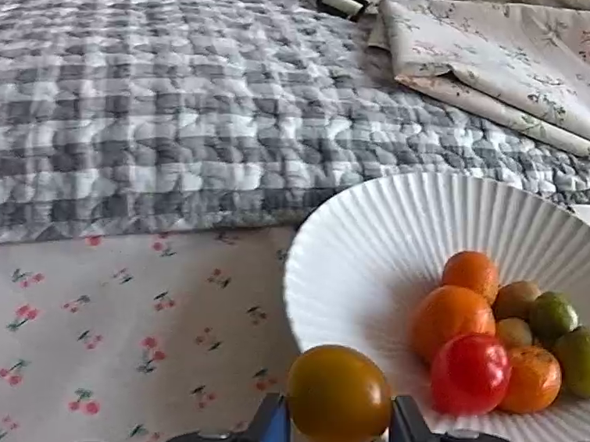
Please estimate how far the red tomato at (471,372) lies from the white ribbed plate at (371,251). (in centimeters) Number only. 11
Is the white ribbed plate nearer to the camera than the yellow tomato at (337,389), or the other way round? yellow tomato
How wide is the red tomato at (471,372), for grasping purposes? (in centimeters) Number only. 4
